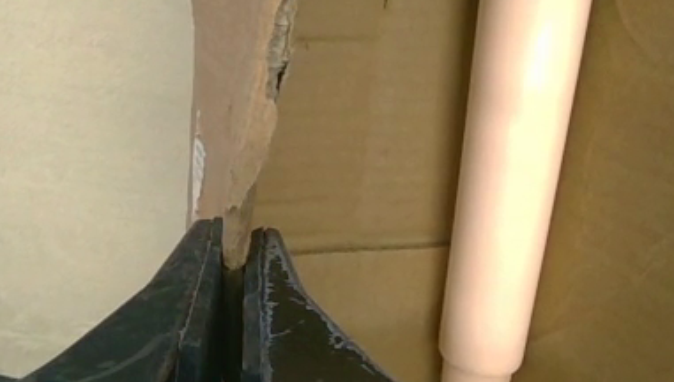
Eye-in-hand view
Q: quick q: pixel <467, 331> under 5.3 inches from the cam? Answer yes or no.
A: No
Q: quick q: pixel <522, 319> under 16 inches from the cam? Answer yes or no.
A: Yes
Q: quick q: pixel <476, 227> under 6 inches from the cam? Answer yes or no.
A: No
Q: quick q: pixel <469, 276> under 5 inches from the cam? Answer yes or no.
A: No
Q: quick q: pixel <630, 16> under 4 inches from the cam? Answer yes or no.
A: No
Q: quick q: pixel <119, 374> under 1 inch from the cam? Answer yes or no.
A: No
